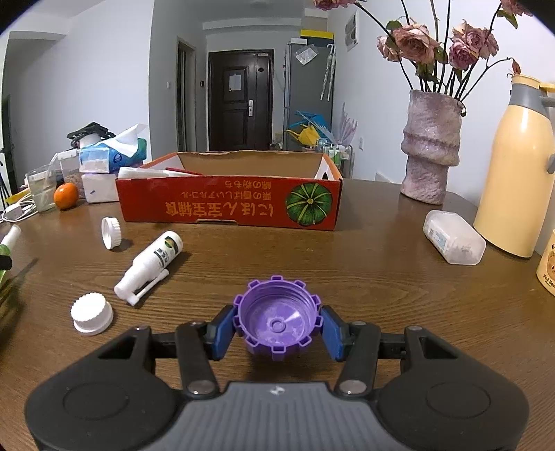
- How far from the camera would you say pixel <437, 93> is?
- 37.3 cm.
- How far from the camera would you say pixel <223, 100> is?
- 413.5 cm.
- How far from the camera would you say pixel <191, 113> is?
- 353.3 cm.
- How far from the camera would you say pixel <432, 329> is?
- 19.3 cm.
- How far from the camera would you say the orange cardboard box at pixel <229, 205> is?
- 34.3 cm.
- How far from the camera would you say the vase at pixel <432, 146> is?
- 43.1 cm.
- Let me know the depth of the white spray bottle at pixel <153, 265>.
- 23.2 cm.
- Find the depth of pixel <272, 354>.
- 12.0 cm.
